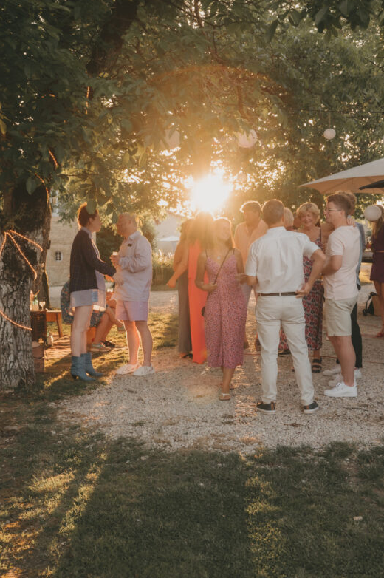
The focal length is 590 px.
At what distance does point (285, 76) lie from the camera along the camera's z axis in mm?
12595

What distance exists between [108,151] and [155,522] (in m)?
5.17

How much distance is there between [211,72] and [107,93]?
274 centimetres

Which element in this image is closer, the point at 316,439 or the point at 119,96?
the point at 316,439

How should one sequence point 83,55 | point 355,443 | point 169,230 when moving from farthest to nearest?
point 169,230
point 83,55
point 355,443

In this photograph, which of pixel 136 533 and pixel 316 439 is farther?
pixel 316 439

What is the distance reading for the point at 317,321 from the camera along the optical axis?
728 centimetres

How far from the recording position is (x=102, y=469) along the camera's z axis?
171 inches

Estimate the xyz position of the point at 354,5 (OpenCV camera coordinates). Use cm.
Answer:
(119, -208, 431)

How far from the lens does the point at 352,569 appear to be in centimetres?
289

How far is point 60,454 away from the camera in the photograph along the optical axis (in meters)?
4.67

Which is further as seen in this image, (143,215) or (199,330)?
(143,215)

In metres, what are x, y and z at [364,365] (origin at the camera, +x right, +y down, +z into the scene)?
(2.23, 0.99, 7.60)

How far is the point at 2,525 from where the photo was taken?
3.56 m

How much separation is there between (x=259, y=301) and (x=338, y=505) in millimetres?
2321

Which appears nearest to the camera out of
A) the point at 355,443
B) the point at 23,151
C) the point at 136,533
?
the point at 136,533

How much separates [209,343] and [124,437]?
1.60m

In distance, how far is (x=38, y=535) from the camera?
3415mm

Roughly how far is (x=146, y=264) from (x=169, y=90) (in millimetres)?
2212

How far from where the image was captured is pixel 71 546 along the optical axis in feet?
10.6

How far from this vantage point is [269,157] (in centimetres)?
1814

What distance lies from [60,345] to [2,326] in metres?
3.27

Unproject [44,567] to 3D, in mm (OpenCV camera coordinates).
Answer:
(-756, 1429, 3084)
